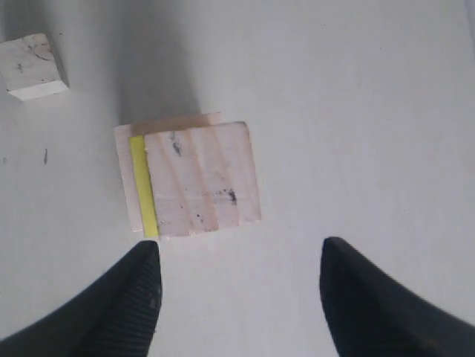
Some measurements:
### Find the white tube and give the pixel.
Not in view.

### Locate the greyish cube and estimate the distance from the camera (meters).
(202,178), 0.178 m

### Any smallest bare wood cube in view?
Yes.

